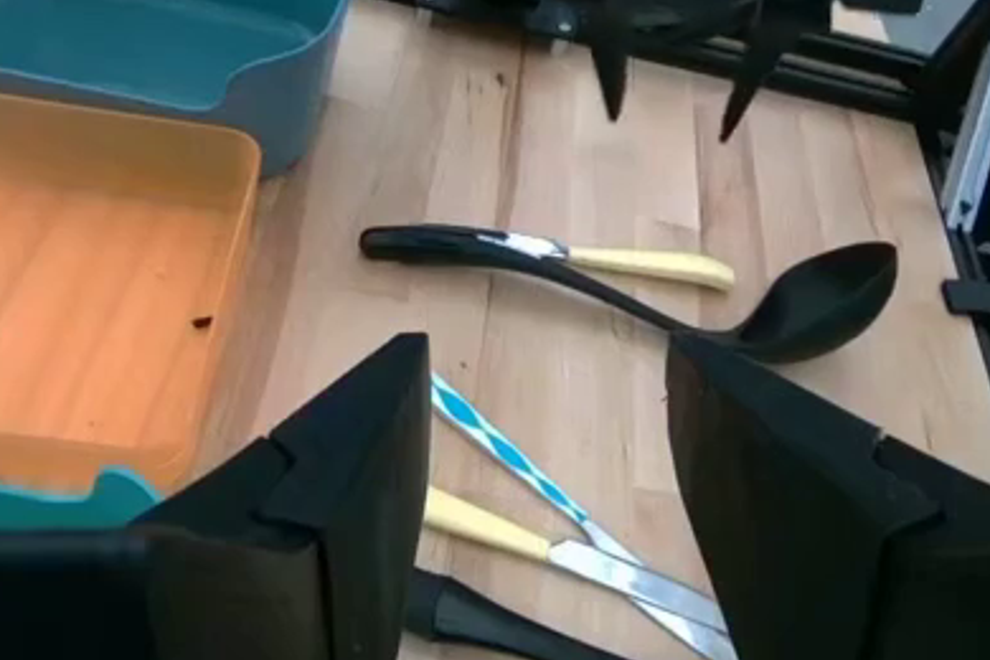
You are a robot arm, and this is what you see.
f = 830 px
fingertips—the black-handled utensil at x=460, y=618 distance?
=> 0.30 meters.
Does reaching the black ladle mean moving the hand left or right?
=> Right.
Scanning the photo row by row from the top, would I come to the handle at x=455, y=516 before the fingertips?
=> No.
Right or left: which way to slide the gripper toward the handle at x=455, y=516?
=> Left.
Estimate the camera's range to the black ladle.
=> 0.49 meters.
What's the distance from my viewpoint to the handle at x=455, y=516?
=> 0.41 meters.
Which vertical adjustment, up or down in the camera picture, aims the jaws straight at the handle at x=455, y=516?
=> Down.
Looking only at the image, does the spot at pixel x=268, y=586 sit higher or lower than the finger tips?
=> Lower.
